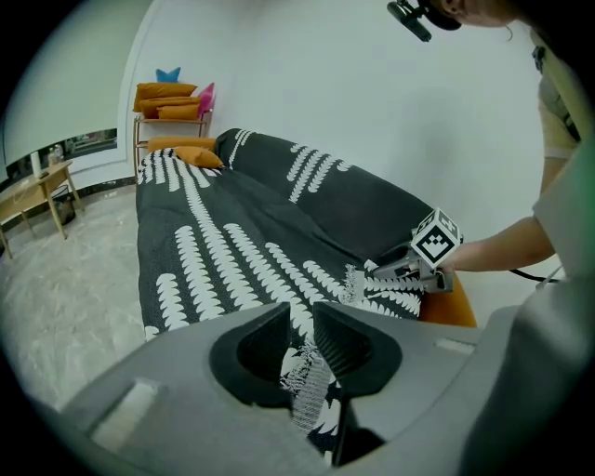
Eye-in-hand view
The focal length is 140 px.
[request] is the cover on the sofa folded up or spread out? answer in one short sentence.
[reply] it's spread out over the sofa.
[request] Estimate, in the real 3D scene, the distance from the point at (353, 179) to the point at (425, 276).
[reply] 37.7 centimeters
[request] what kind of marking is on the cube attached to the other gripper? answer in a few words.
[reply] a black and white square code
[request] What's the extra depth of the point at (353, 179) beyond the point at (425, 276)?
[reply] 24.8 centimeters
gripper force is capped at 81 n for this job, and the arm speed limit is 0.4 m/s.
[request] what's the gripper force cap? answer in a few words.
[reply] 81 n
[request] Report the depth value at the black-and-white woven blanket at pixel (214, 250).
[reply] 28.9 centimeters
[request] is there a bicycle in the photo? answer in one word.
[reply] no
